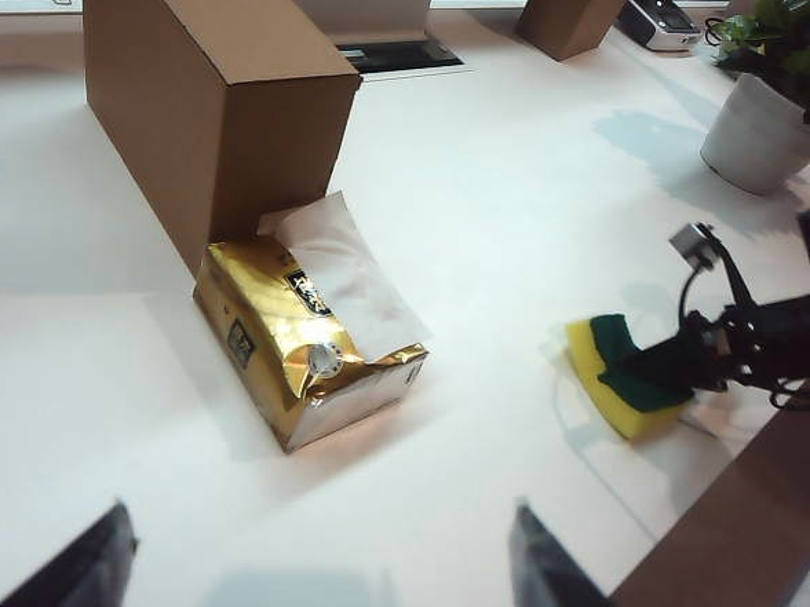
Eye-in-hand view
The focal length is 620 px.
Compared with the jaws, is the cardboard box located at 221,94 on the left or the right?
Answer: Left
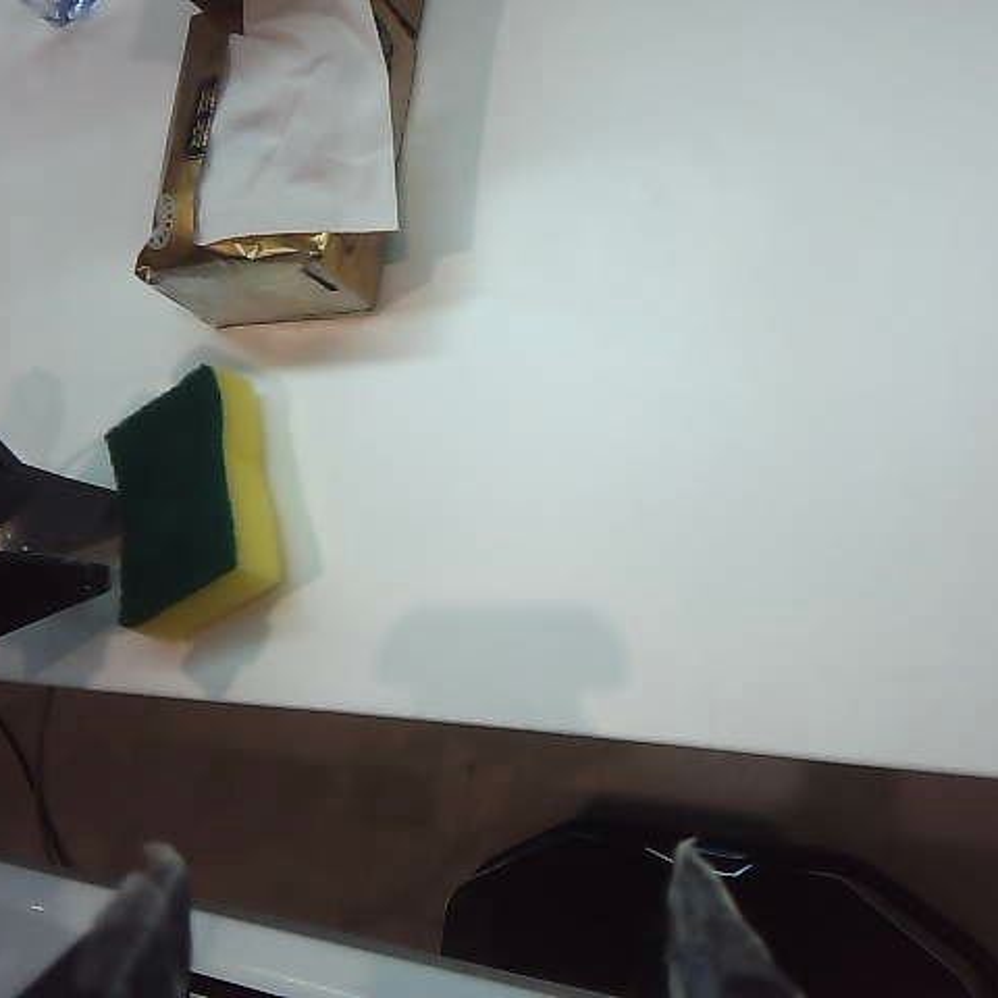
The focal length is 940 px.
Compared with the jaws, is the cardboard box located at 290,275 on the left or the right?
Answer: Left
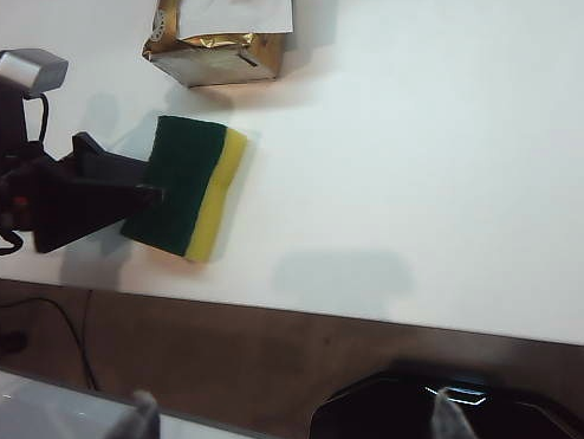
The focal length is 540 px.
Compared with the jaws, is the sponge located at 195,156 on the left or the right?
Answer: Left
